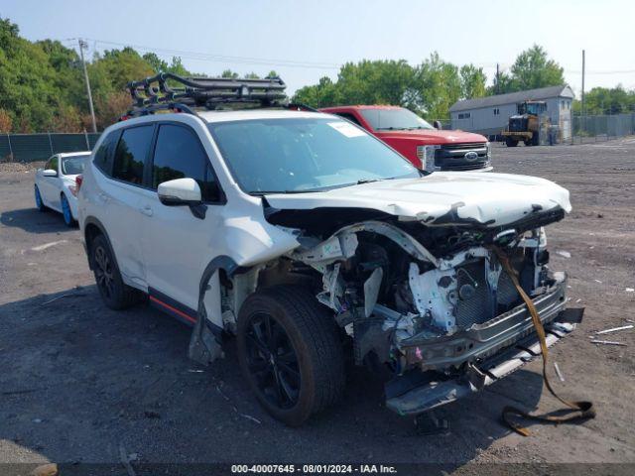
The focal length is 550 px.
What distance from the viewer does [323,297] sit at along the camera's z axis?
3.33 meters

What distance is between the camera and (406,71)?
77.8 m

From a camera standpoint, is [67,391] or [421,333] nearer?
[421,333]

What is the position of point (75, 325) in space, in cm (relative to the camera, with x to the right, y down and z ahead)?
(-246, 89, 559)

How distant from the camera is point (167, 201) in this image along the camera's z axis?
3826 mm

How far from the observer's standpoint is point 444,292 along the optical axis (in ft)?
9.95

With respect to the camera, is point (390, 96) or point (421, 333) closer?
point (421, 333)

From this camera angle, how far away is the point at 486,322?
3064mm

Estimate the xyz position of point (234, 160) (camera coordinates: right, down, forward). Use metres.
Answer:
(-0.60, -0.56, 3.96)

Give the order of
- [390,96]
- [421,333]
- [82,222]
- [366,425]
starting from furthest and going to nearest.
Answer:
[390,96]
[82,222]
[366,425]
[421,333]

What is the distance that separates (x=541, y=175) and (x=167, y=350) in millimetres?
14498

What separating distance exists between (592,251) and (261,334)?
535 centimetres

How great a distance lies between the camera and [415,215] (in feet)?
9.23

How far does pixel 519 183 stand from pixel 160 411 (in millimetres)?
2908

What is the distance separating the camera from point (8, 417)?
151 inches

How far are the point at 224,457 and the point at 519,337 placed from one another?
1.90 m

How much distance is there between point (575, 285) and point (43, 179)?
11555mm

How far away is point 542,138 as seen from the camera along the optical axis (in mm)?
39625

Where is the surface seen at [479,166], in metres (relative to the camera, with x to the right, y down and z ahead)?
(3.22, -1.43, 10.90)

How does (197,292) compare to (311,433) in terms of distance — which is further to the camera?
(197,292)

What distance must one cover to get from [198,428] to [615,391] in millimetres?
2818

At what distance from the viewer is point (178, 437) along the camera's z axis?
349 centimetres

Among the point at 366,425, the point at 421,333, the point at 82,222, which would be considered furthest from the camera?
the point at 82,222
